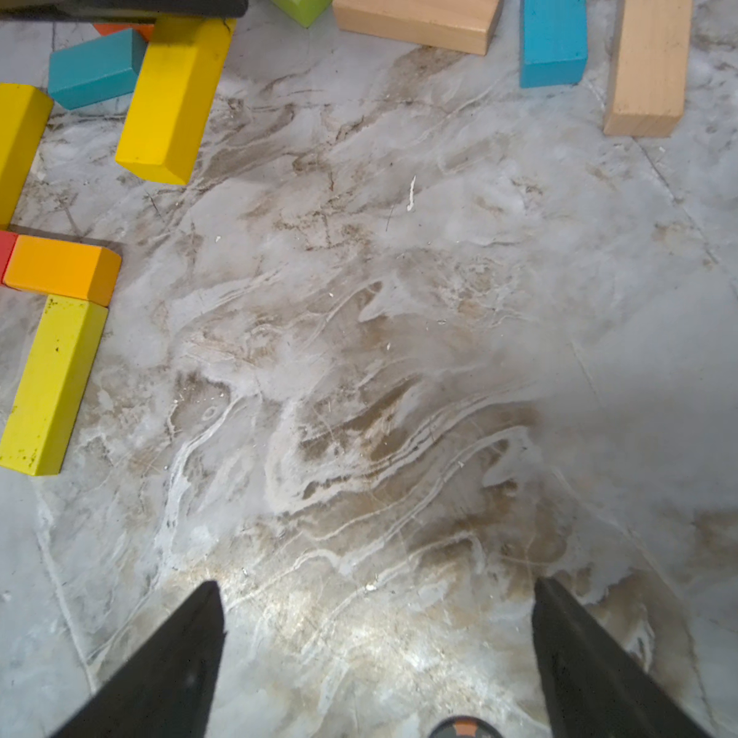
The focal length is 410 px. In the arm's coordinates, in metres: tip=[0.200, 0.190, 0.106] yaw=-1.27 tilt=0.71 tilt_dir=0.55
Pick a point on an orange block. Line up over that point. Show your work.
Orange block: pixel (50, 267)
Going straight down, the gripper lands at: (426, 538)
Gap right in the picture ≈ -0.206 m
Gap up in the picture ≈ 0.130 m
Picture right, in the arm's axes = (cos(yaw), sin(yaw)) = (cos(-1.27), sin(-1.27)) = (0.296, -0.955)
Picture up, in the arm's axes = (-sin(yaw), cos(yaw)) = (0.955, 0.296)
Move = gap right * picture right + gap up * picture up = -0.206 * (0.296, -0.955) + 0.130 * (0.955, 0.296) = (0.063, 0.235) m
Target = tip + move = (0.200, 0.190) + (0.063, 0.235) = (0.263, 0.425) m
Length of the move = sqrt(0.063^2 + 0.235^2) = 0.243 m
Lined up before the move (within 0.02 m)? 0.243 >= 0.02, so no
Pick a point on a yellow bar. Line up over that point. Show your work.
Yellow bar: pixel (42, 419)
Going straight down, the gripper lands at: (426, 538)
Gap right in the picture ≈ -0.198 m
Gap up in the picture ≈ 0.051 m
Picture right, in the arm's axes = (cos(yaw), sin(yaw)) = (cos(-1.27), sin(-1.27)) = (0.296, -0.955)
Picture up, in the arm's axes = (-sin(yaw), cos(yaw)) = (0.955, 0.296)
Move = gap right * picture right + gap up * picture up = -0.198 * (0.296, -0.955) + 0.051 * (0.955, 0.296) = (-0.010, 0.204) m
Target = tip + move = (0.200, 0.190) + (-0.010, 0.204) = (0.190, 0.394) m
Length of the move = sqrt((-0.010)^2 + 0.204^2) = 0.204 m
Lined up before the move (within 0.02 m)? 0.204 >= 0.02, so no
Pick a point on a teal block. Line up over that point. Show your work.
Teal block: pixel (95, 67)
Going straight down, the gripper lands at: (426, 538)
Gap right in the picture ≈ -0.195 m
Gap up in the picture ≈ 0.251 m
Picture right, in the arm's axes = (cos(yaw), sin(yaw)) = (cos(-1.27), sin(-1.27)) = (0.296, -0.955)
Picture up, in the arm's axes = (-sin(yaw), cos(yaw)) = (0.955, 0.296)
Move = gap right * picture right + gap up * picture up = -0.195 * (0.296, -0.955) + 0.251 * (0.955, 0.296) = (0.182, 0.261) m
Target = tip + move = (0.200, 0.190) + (0.182, 0.261) = (0.382, 0.451) m
Length of the move = sqrt(0.182^2 + 0.261^2) = 0.318 m
Lined up before the move (within 0.02 m)? 0.318 >= 0.02, so no
